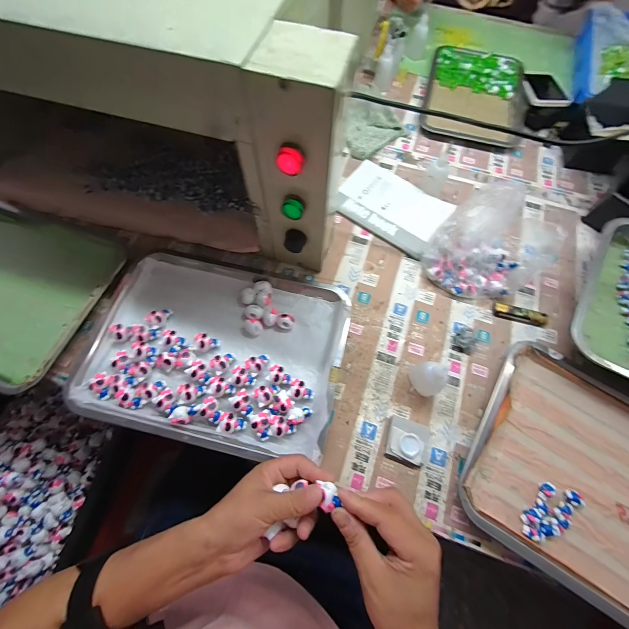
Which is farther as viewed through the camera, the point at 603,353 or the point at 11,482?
the point at 11,482

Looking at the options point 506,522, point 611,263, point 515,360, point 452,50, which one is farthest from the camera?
point 452,50

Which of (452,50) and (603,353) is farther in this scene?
(452,50)

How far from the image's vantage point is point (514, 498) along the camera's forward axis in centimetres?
36.8

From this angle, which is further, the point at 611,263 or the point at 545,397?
the point at 611,263

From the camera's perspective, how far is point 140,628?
27.3 cm

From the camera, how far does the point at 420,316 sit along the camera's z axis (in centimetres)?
46.6

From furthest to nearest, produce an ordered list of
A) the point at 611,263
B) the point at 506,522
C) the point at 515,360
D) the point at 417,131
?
the point at 417,131 → the point at 611,263 → the point at 515,360 → the point at 506,522

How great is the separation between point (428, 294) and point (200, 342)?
358 millimetres

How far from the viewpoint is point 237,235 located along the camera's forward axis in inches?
19.63

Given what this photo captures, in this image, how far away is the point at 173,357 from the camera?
407 millimetres

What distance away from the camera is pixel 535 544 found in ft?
1.116

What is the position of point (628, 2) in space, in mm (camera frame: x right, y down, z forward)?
(1396, -1384, 1319)

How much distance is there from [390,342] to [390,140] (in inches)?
16.83

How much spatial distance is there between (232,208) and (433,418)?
0.459 metres

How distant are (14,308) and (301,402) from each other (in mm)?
522

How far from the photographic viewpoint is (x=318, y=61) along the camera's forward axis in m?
0.249

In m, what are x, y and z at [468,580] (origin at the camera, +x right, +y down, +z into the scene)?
(0.438, 0.759, 0.846)

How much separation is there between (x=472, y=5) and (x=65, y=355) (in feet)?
3.966

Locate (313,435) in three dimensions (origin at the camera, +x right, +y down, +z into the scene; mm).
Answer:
(-2, 152, 372)

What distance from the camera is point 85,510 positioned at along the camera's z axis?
492 mm

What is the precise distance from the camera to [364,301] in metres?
0.471

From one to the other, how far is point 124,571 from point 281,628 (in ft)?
0.604
